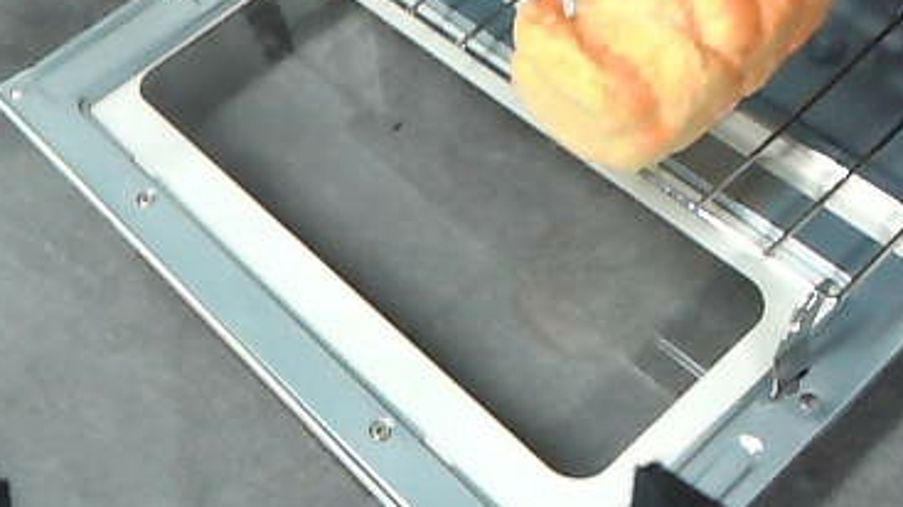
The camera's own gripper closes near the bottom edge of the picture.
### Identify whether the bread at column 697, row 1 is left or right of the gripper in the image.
Right.

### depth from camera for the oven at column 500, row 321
Roughly 39.0 cm.

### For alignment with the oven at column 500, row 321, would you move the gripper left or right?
Right.

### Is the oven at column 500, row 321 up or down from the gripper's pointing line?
Down.

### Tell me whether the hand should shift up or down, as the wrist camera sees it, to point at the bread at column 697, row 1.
Up.

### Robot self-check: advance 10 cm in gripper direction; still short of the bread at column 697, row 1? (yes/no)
Yes.

